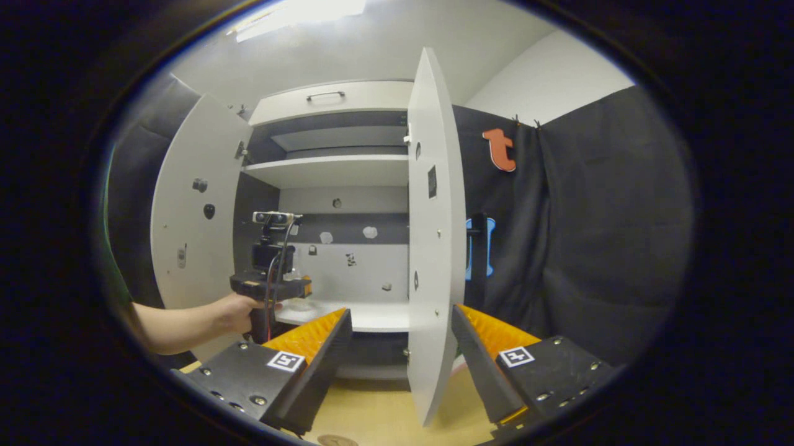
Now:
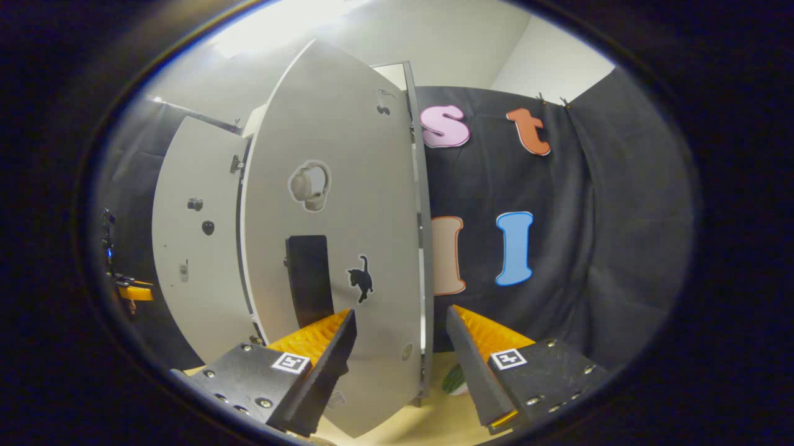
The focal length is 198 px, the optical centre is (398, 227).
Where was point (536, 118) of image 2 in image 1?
[508, 138]
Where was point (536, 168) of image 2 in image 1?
[501, 182]
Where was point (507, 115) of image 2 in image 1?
[483, 134]
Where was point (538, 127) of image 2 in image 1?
[508, 147]
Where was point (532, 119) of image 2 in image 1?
[504, 138]
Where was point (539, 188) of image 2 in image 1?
[502, 199]
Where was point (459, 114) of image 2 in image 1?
hidden
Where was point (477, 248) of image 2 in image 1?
hidden
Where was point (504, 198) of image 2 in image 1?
[471, 206]
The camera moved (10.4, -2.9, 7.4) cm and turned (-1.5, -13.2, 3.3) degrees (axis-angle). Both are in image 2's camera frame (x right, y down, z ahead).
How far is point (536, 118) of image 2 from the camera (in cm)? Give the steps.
In image 1: (508, 138)
Lens distortion: too large to triangulate
Estimated depth ≈ 62.3 cm
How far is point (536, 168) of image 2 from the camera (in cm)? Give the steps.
In image 1: (501, 182)
Lens distortion: too large to triangulate
Estimated depth ≈ 62.5 cm
